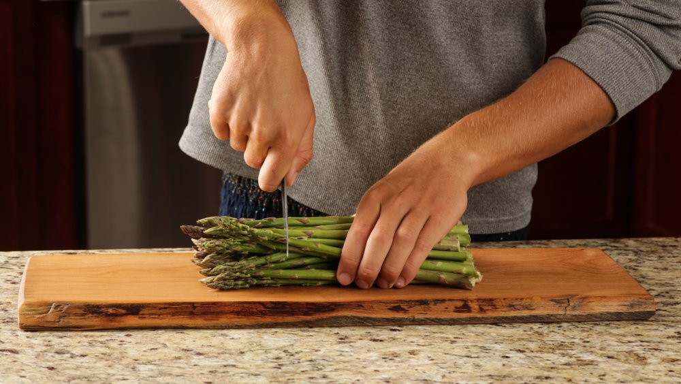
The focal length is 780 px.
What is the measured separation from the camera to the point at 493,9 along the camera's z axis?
1556mm

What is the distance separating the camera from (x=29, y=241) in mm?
2852

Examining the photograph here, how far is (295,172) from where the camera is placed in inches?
48.6

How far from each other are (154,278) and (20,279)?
0.81 ft

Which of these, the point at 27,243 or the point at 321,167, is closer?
the point at 321,167

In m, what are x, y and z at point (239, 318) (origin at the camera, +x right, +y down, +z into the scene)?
(-0.14, 0.18, 1.12)

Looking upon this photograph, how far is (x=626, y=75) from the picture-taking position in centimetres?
142

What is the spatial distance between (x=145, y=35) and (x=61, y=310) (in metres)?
1.94

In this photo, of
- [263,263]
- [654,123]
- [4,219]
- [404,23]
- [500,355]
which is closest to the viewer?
[500,355]

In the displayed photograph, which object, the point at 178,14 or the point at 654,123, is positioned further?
the point at 654,123

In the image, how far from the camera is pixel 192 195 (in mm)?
2969

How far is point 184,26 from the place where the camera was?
288 cm

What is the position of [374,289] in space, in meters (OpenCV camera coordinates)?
(0.05, 0.15, 1.22)

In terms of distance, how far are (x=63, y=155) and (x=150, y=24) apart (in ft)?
1.88

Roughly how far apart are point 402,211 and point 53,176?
1.97 m

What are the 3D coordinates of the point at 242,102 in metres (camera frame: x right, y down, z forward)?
(-0.14, -0.13, 1.11)

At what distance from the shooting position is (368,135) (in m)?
1.57

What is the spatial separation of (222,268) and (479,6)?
747mm

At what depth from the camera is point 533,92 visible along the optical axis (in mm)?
1437

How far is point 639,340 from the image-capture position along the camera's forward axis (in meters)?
1.07

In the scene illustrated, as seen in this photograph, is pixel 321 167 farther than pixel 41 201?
No

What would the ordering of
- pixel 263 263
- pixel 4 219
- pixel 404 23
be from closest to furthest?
pixel 263 263
pixel 404 23
pixel 4 219

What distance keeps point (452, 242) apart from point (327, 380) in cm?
45
